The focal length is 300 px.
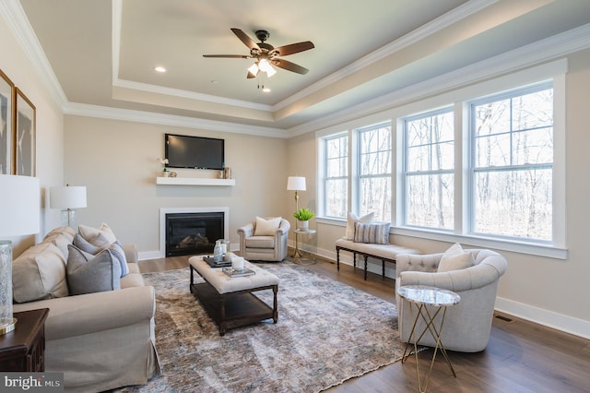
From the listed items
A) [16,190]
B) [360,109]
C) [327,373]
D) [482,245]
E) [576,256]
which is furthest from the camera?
[360,109]

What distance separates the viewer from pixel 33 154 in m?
3.28

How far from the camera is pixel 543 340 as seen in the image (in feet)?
8.89

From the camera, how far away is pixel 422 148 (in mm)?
4500

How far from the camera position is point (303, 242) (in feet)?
22.3

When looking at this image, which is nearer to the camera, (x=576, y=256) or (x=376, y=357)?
(x=376, y=357)

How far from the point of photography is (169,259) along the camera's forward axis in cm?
577

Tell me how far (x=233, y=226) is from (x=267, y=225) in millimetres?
1185

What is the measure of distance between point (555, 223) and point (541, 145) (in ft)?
2.74

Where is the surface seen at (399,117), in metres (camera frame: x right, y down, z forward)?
(1.60, -1.21, 4.66)

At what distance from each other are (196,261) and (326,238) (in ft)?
10.0

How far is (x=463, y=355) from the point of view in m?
2.46

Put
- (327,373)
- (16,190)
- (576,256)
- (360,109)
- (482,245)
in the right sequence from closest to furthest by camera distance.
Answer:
(16,190), (327,373), (576,256), (482,245), (360,109)

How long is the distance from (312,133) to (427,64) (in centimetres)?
324

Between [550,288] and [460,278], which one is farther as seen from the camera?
[550,288]

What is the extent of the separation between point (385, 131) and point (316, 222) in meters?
2.35

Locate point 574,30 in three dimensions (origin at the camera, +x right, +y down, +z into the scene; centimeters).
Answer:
(257, -152, 279)

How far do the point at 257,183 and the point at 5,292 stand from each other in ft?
18.5

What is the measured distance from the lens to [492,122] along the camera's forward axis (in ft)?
12.0

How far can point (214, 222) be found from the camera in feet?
21.4

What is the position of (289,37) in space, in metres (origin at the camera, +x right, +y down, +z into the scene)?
(-0.07, -1.87, 3.58)

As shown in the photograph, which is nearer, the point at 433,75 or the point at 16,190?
the point at 16,190

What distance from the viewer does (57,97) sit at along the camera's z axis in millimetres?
4535
